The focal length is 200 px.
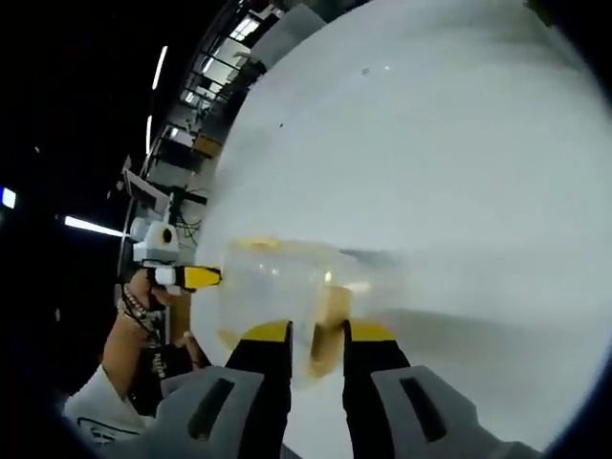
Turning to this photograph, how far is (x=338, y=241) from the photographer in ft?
0.702

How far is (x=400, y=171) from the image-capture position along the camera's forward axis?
0.179m

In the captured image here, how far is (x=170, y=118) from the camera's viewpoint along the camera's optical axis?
394.6cm

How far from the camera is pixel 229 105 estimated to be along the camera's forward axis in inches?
159.66

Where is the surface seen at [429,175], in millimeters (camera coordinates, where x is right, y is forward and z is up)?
(104, 155, 51)

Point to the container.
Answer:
(277, 292)

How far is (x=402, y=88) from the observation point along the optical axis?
192 mm

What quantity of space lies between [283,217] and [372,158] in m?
0.155

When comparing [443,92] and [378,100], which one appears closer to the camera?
[443,92]

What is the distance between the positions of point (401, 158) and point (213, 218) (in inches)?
22.56

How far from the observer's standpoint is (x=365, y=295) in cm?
17.7

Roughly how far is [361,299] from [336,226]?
0.279 feet

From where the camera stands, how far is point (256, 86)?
2.572ft

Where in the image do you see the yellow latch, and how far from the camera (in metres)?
(328,317), 0.115 metres

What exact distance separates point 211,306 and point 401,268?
47.4 cm

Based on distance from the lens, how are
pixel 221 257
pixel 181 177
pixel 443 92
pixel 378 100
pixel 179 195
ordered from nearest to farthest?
pixel 443 92, pixel 378 100, pixel 221 257, pixel 179 195, pixel 181 177

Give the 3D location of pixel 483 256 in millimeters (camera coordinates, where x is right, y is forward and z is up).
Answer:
(125, 110, -18)

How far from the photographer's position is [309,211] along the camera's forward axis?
0.854 ft

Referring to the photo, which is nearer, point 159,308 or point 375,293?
point 375,293
